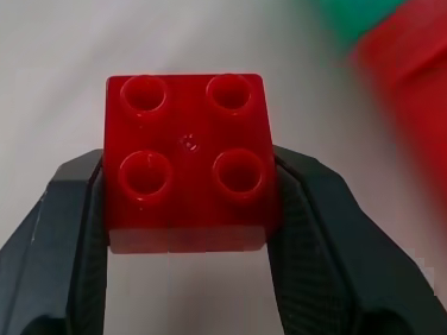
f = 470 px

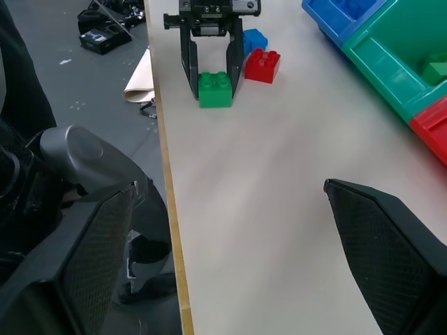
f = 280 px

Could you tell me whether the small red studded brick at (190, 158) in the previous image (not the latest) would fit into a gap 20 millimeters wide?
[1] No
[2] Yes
1
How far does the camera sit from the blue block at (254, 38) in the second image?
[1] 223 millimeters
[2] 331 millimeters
2
